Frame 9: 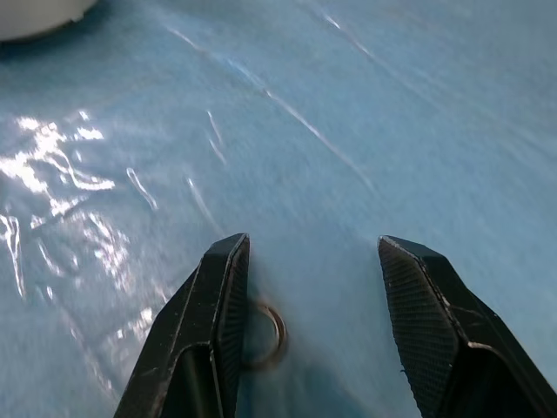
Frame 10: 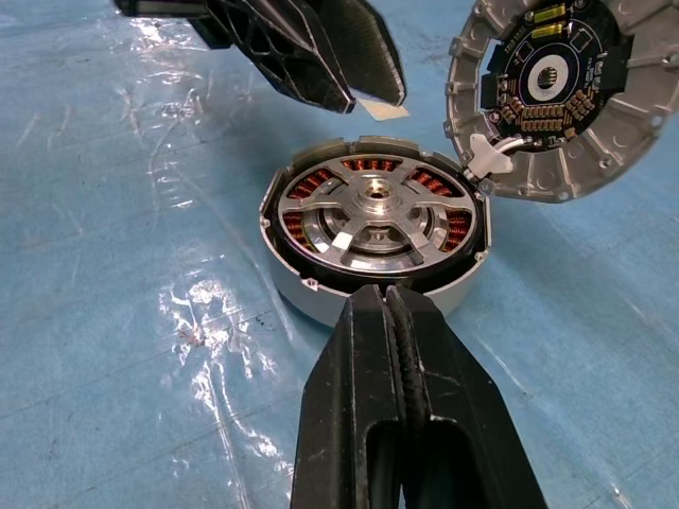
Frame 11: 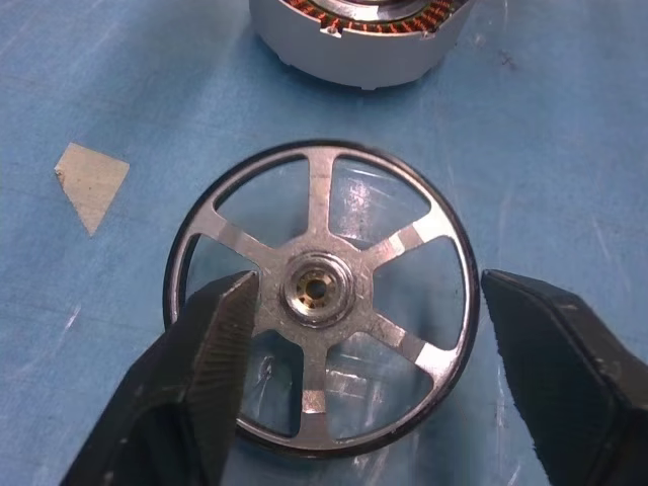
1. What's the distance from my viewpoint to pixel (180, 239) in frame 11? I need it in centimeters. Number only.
11.5
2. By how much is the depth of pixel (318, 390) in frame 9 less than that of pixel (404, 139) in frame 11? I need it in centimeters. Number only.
7.1
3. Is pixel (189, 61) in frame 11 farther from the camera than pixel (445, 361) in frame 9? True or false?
True
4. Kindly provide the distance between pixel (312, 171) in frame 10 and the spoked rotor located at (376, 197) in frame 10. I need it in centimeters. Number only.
3.3
